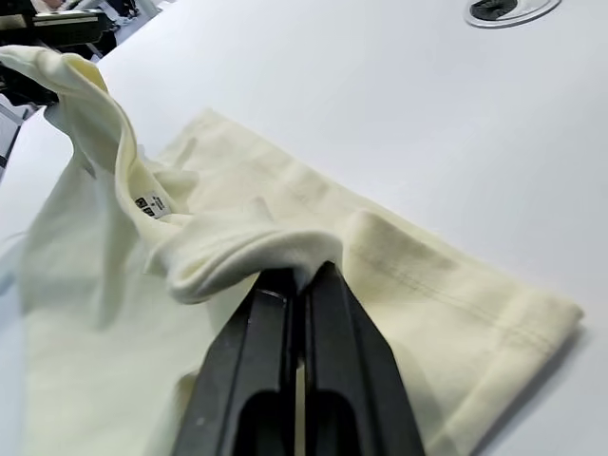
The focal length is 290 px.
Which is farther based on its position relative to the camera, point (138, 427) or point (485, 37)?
point (485, 37)

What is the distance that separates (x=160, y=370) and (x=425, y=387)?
5.10 inches

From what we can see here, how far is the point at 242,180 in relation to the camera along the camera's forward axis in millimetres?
216

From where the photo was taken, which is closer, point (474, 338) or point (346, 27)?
point (474, 338)

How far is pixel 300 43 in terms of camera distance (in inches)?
11.70

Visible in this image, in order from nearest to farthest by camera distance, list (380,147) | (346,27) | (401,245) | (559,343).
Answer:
(559,343), (401,245), (380,147), (346,27)

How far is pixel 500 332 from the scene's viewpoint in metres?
0.099

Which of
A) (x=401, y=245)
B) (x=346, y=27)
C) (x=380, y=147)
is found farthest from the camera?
(x=346, y=27)

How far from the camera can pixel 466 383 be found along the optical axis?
3.80 inches

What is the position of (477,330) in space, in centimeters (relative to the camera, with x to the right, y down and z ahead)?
(6.1, 3.0, 10.1)

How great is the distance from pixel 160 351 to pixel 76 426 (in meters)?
0.057

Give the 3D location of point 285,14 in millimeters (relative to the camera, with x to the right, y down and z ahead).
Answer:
(-23, -282, 354)

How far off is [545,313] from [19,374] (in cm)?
29.6

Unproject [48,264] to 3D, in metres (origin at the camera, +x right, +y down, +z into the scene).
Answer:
(-0.213, 0.017, 0.240)

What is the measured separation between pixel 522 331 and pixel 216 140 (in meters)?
0.256

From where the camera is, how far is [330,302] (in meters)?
0.067

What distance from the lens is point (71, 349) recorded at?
0.594 ft

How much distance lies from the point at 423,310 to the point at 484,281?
2.5 centimetres

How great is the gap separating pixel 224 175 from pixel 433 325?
186mm

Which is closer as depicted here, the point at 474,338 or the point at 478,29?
the point at 474,338

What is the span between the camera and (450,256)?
4.80 inches

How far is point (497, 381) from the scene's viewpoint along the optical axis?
0.095m

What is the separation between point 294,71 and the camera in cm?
27.2
